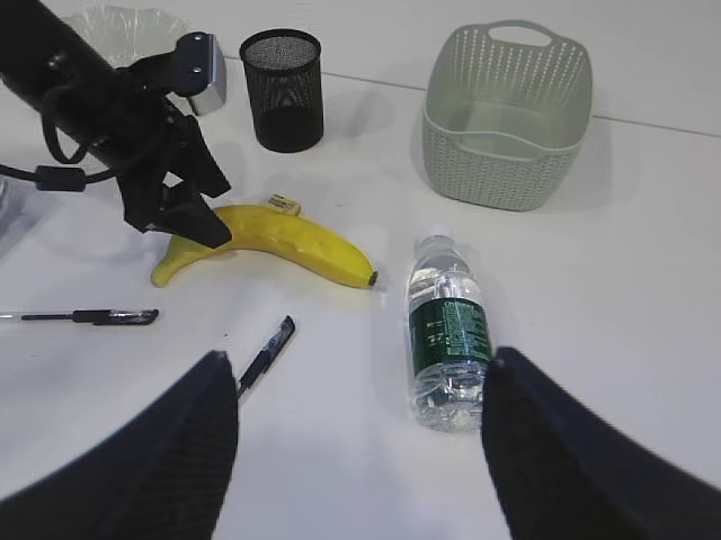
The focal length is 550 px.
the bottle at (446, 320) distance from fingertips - 291 mm
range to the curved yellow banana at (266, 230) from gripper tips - 385 mm
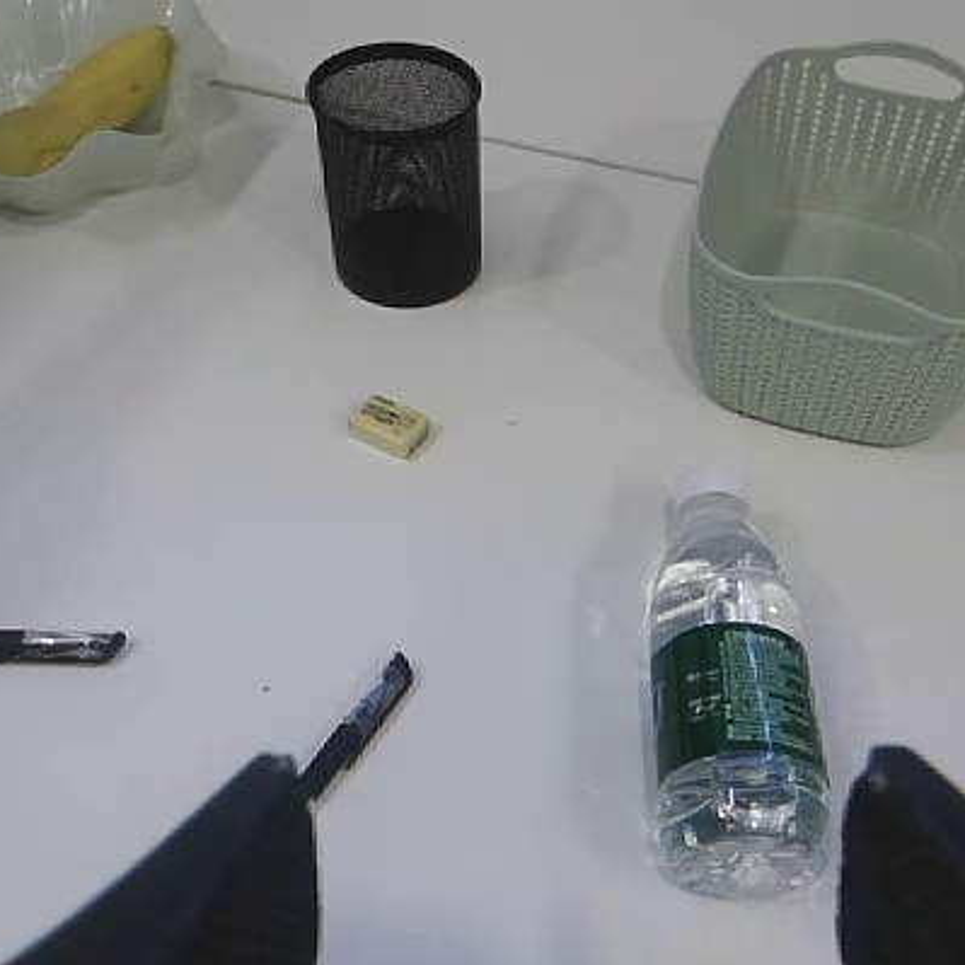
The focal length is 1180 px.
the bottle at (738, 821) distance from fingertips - 284 mm
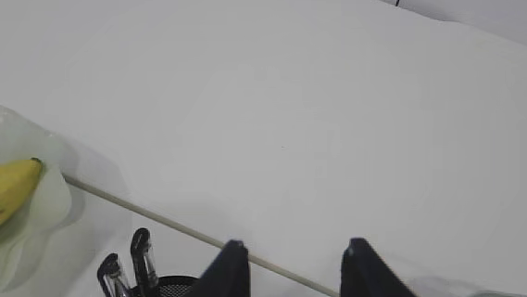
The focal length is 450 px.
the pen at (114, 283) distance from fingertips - 174 mm
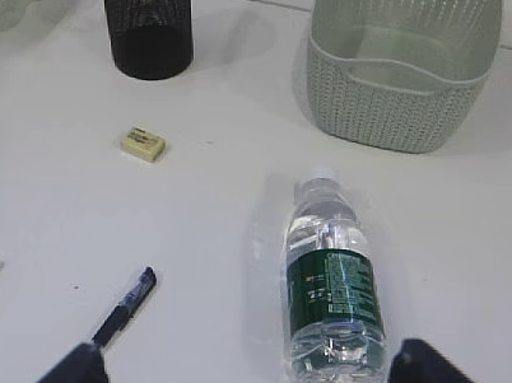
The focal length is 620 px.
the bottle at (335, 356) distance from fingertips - 264 mm
